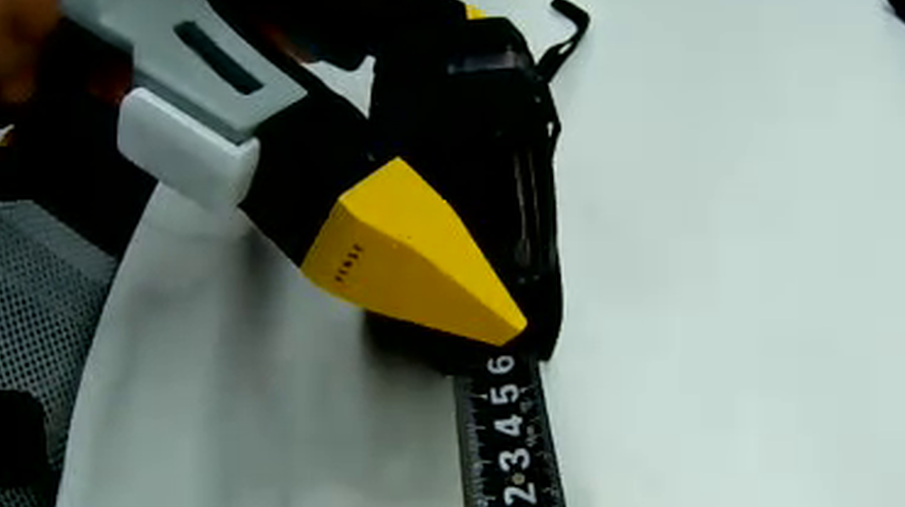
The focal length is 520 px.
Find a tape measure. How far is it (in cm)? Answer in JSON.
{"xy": [515, 505], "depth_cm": 11.4}
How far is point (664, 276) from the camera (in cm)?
17.5
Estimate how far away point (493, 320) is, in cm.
11.7
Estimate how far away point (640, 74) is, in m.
0.25
